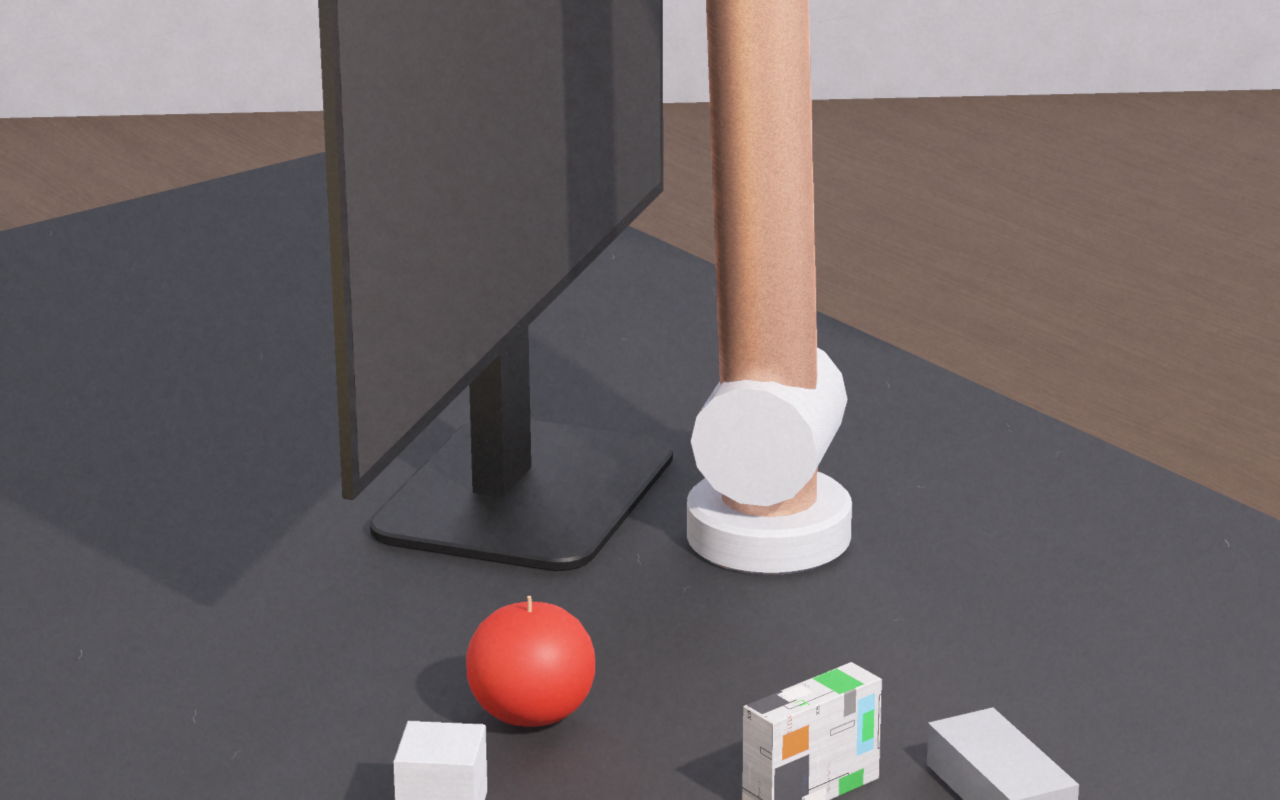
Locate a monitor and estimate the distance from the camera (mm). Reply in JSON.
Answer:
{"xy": [475, 247], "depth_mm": 2131}

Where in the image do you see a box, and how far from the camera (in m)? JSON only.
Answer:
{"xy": [813, 737], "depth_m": 1.879}

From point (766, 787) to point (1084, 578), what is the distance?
15.63 inches

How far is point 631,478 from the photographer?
2.31m

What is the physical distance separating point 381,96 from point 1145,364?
2.31 meters

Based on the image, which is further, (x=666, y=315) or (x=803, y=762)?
(x=666, y=315)

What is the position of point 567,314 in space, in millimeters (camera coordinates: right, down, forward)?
(-61, -72, 2626)

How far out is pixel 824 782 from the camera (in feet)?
6.23

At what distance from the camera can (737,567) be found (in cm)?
218.4

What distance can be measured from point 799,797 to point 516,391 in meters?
0.49

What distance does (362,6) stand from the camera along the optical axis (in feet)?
6.23

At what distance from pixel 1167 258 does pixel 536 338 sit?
2.06 metres

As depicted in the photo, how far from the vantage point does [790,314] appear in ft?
7.00

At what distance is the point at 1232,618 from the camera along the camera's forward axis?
2.12 m

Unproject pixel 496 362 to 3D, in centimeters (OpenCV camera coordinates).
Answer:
(-10.3, -2.7, 223.6)

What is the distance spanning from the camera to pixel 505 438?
2.27m

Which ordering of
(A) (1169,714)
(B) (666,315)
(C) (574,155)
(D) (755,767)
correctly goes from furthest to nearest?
(B) (666,315)
(C) (574,155)
(A) (1169,714)
(D) (755,767)

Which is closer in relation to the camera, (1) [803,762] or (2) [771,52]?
(1) [803,762]

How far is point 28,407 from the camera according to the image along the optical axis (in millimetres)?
2456
